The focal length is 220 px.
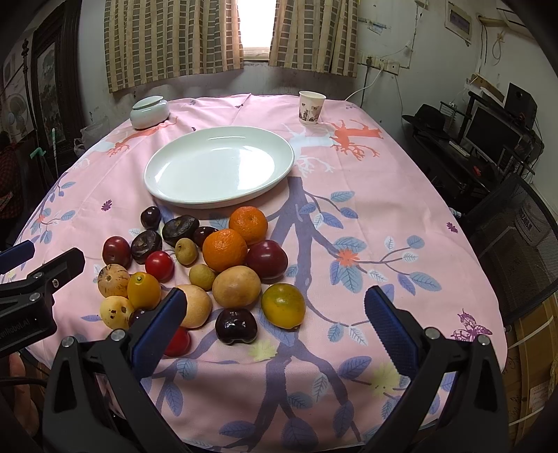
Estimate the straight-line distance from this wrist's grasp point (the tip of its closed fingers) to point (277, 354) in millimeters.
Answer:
82

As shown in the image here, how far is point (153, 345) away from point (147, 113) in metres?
0.682

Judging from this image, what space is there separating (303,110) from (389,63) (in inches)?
38.68

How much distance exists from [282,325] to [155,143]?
19.67 inches

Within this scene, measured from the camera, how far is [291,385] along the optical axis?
13.1 cm

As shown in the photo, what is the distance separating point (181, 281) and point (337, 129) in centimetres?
49.4

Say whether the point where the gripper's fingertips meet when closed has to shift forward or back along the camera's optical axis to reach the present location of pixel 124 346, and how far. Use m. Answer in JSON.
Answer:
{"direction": "back", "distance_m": 0.073}

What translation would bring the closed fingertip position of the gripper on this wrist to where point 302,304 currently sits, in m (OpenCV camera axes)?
(0.021, 0.029, 0.046)

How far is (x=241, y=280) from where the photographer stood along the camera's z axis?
0.594ft

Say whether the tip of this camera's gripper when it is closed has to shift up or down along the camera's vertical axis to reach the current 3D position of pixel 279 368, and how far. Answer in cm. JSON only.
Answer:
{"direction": "down", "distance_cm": 7.2}

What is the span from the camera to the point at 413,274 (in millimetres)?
215

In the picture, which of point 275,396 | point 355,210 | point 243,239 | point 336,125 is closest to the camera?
point 275,396

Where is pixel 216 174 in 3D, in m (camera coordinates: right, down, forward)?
(-0.099, -0.090, 0.342)

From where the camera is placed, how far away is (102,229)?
0.833 feet

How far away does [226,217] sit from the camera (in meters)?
0.280

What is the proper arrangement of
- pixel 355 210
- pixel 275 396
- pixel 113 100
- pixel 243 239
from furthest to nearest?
pixel 113 100 → pixel 355 210 → pixel 243 239 → pixel 275 396

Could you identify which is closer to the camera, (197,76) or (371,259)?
(371,259)

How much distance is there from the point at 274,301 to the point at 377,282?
119 millimetres

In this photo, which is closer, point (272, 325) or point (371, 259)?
point (272, 325)

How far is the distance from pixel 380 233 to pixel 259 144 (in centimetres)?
28.0

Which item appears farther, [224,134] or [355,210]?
[224,134]

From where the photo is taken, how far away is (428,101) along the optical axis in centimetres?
97.0

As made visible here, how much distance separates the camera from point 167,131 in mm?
493

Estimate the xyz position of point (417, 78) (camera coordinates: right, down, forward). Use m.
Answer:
(0.903, -0.950, 0.888)

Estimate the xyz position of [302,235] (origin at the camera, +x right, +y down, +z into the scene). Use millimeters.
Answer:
(33, 10, 264)

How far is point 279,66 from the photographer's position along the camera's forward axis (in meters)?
0.888

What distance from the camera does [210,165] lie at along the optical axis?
1.177 feet
